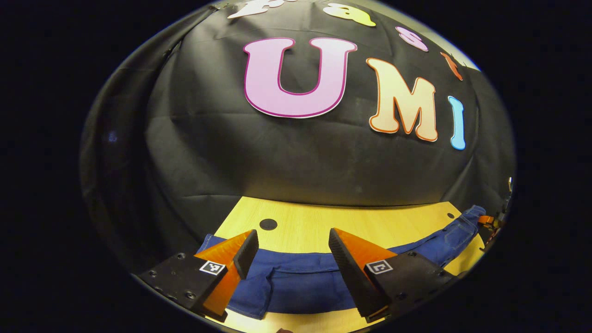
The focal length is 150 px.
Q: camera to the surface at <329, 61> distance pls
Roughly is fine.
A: Around 27 cm.
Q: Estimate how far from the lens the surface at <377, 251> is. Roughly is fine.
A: Around 9 cm.
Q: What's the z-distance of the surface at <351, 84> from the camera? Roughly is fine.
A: Depth: 30 cm.
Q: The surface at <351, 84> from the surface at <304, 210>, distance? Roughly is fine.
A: Best guess: 46 cm.
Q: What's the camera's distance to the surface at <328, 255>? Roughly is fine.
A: I'd say 29 cm.
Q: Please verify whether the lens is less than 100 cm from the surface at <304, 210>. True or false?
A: true
